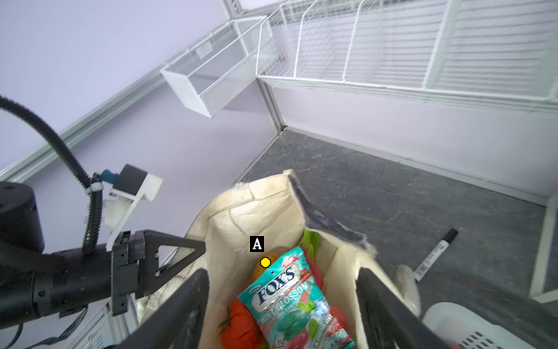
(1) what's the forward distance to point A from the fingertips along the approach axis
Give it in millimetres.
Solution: Looks like 209 mm.
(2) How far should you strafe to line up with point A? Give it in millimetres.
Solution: About 29 mm left, I think.
